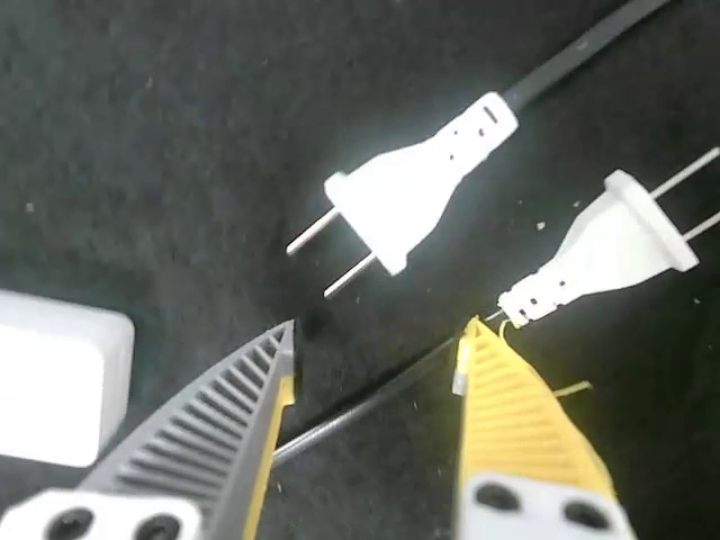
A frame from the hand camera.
3D dist the spot at x=532, y=266 to the spot at x=470, y=206 ... 2 cm
camera depth of the spot at x=106, y=43 ... 10 cm
measured depth of the spot at x=318, y=133 ... 10 cm
nearer the camera, the spot at x=190, y=473 or the spot at x=532, y=266 ... The spot at x=190, y=473
depth reading for the spot at x=36, y=63 ... 10 cm
the spot at x=440, y=303 range from camera ... 11 cm
